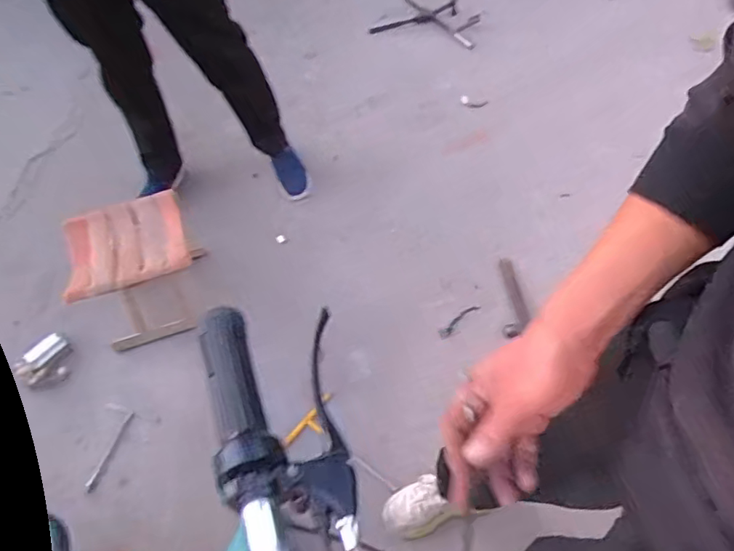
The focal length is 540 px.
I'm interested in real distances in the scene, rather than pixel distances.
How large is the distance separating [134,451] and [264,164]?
2.707ft

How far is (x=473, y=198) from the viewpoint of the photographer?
5.577 feet

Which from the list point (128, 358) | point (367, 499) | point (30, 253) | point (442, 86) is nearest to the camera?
point (367, 499)

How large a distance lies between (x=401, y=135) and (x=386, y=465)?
3.301 ft

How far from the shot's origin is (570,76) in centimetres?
194.4

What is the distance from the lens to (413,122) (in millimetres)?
1749

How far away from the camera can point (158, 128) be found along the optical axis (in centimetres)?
152.0

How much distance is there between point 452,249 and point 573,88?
80.2cm

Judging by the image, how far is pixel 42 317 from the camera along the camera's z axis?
145.6 cm

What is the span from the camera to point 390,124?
1731 millimetres

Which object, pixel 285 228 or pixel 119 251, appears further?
pixel 285 228

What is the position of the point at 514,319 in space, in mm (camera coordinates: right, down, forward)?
(382, 114, 1401)

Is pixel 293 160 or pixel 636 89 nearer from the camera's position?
pixel 293 160

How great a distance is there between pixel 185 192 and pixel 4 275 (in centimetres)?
52.5

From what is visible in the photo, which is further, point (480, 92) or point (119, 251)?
point (480, 92)

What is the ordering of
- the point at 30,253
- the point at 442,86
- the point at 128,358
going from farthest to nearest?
the point at 442,86 > the point at 30,253 > the point at 128,358

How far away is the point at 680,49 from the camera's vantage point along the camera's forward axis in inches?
76.14

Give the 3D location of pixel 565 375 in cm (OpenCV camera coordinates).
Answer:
(14.5, 7.3, 39.6)

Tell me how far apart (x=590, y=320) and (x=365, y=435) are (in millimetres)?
990

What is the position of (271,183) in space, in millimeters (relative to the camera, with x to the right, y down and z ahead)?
(-280, -270, 1590)

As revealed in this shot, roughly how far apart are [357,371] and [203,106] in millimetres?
859

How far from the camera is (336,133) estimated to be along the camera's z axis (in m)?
1.695

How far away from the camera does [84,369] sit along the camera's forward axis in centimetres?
132.9
